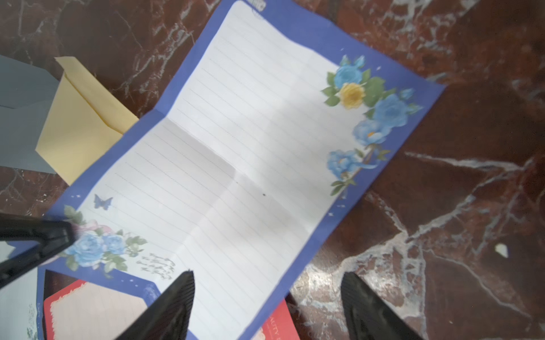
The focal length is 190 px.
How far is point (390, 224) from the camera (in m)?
0.132
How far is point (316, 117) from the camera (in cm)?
14.7
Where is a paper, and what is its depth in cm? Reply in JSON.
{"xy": [222, 190], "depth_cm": 16.3}
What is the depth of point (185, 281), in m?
0.086
